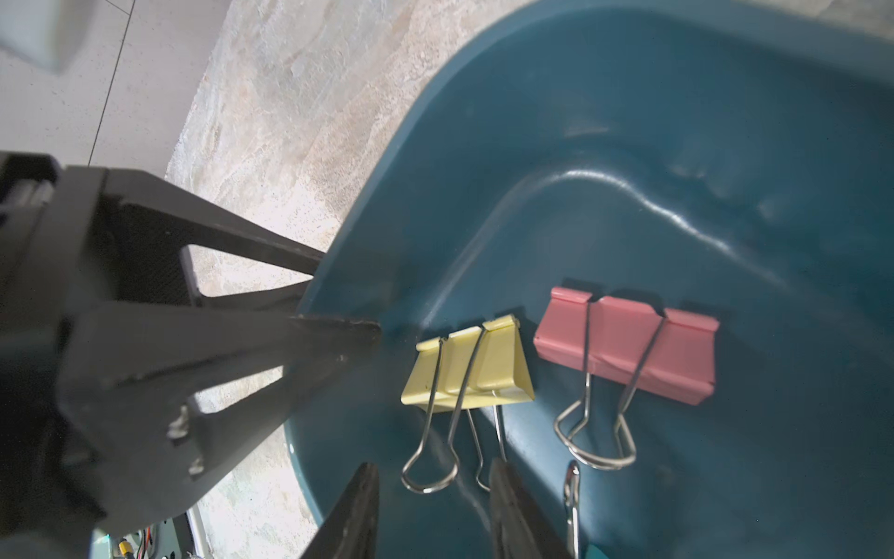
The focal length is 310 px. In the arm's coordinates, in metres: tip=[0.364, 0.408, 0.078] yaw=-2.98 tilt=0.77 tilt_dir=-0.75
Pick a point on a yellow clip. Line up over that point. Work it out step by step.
Yellow clip: pixel (498, 377)
Spot straight below the gripper: (495, 431)
Gap right in the picture ≈ 0.010 m
Gap up in the picture ≈ 0.025 m
Picture right, in the arm's axes = (cos(yaw), sin(yaw)) = (cos(-2.98), sin(-2.98)) = (-0.987, -0.161)
Picture up, in the arm's axes = (-sin(yaw), cos(yaw)) = (0.161, -0.987)
Move = gap right × picture right + gap up × picture up = 0.010 × (-0.987, -0.161) + 0.025 × (0.161, -0.987) = (-0.006, -0.026) m
Target = tip + move = (0.364, 0.408) + (-0.006, -0.026) = (0.358, 0.382) m
Distance to move = √((-0.006)² + (-0.026)²) = 0.027 m
Lined up before moving (within 0.02 m)? 0.027 ≥ 0.02, so no
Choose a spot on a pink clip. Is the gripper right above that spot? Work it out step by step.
Pink clip: pixel (678, 371)
Spot straight below the gripper: (495, 431)
Gap right in the picture ≈ 0.065 m
Gap up in the picture ≈ 0.030 m
Picture right, in the arm's axes = (cos(yaw), sin(yaw)) = (cos(-2.98), sin(-2.98)) = (-0.987, -0.161)
Picture up, in the arm's axes = (-sin(yaw), cos(yaw)) = (0.161, -0.987)
Move = gap right × picture right + gap up × picture up = 0.065 × (-0.987, -0.161) + 0.030 × (0.161, -0.987) = (-0.059, -0.040) m
Target = tip + move = (0.364, 0.408) + (-0.059, -0.040) = (0.305, 0.368) m
Distance to move = √((-0.059)² + (-0.040)²) = 0.071 m
Lined up (within 0.02 m)? 0.071 ≥ 0.02, so no
